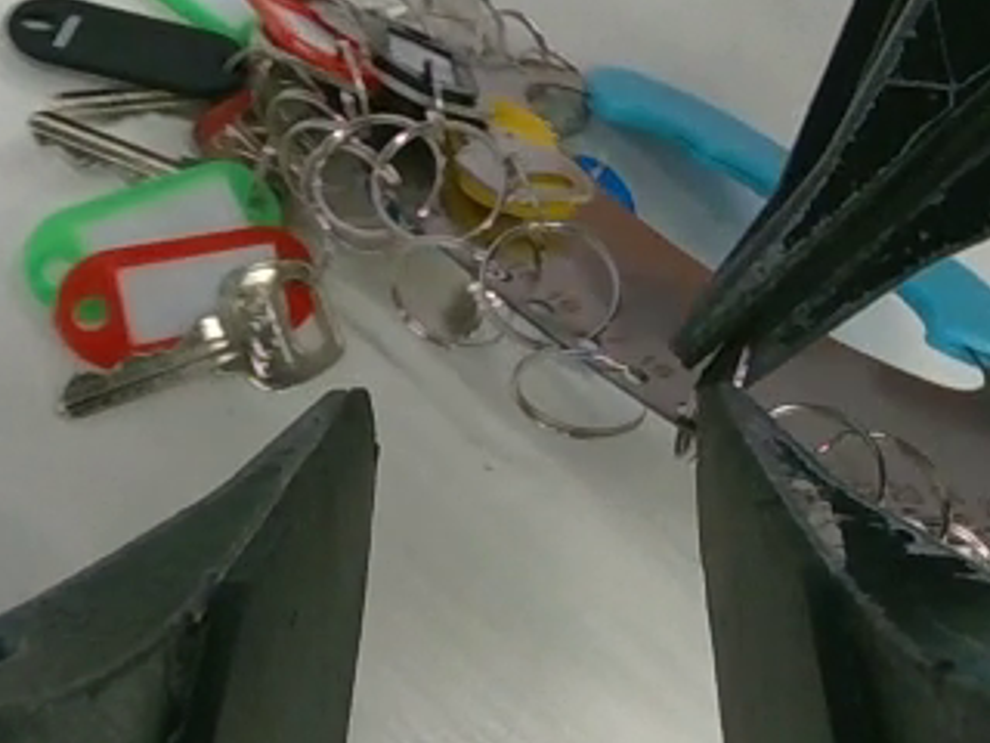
In a 180-degree rotated copy of this photo, is the gripper to the right of the blue handle?
yes

Drag the blue handle horizontally toward the nearest side edge of the frame. Which of its sides is at the front, right or left?
right

